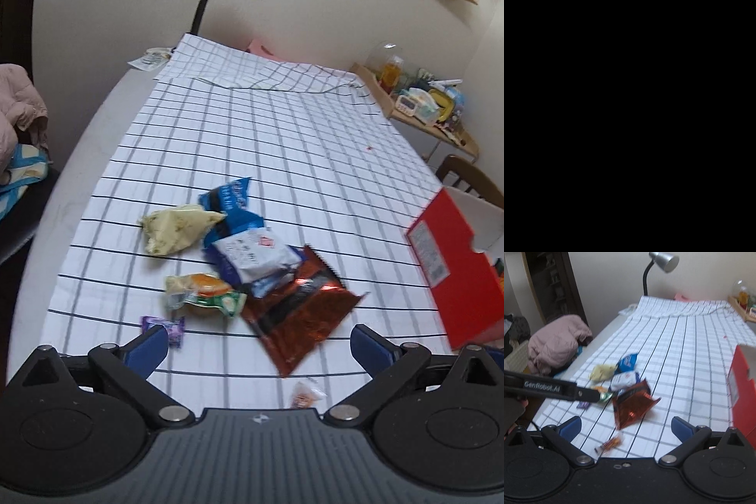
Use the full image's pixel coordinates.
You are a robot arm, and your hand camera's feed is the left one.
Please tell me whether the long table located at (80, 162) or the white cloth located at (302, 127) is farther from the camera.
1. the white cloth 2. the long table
1
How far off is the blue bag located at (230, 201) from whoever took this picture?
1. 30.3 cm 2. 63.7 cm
1
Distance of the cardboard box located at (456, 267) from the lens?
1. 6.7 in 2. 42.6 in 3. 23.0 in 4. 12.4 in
4
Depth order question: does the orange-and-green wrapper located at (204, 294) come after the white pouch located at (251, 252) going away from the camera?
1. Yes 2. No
2
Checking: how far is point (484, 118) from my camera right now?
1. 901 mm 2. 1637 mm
1
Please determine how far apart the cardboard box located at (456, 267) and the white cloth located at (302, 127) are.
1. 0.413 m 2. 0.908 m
1
